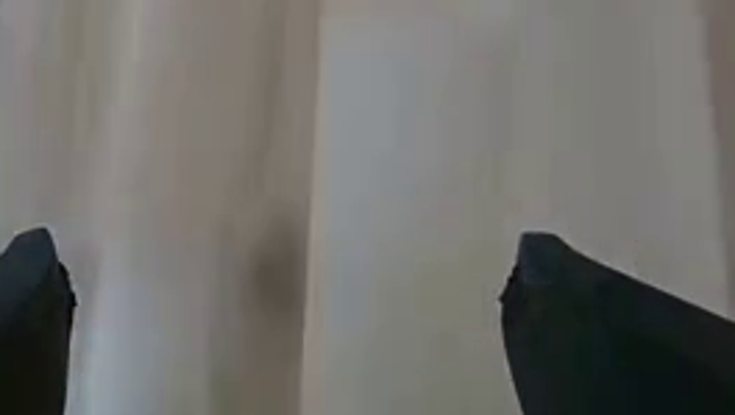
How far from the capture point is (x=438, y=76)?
207mm

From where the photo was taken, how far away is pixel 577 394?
0.309 feet

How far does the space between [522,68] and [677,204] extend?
0.043 meters

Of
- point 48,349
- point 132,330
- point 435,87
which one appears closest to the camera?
point 48,349

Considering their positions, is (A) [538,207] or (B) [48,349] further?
(A) [538,207]

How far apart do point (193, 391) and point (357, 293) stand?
0.129ft

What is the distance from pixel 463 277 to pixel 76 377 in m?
0.082

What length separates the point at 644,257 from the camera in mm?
204

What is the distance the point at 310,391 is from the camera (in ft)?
0.611

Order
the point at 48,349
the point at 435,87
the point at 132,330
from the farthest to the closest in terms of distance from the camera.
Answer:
the point at 435,87
the point at 132,330
the point at 48,349

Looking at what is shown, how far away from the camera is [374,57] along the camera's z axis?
0.205 meters

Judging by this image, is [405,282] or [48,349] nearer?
[48,349]

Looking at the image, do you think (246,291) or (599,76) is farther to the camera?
(599,76)

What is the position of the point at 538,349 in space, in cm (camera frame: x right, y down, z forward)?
(1.7, 1.5, 10.2)

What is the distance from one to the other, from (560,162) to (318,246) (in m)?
0.056

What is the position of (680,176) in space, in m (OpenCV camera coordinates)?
(0.066, -0.007, 0.209)

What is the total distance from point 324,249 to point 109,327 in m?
0.048

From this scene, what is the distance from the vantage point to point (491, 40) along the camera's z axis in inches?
8.29

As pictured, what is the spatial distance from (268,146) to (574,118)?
6.8 centimetres

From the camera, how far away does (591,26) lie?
0.215m

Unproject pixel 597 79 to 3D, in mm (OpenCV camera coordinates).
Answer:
(50, -29, 212)

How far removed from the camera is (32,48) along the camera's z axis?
0.193m

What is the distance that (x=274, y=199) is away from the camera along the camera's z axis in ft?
0.637
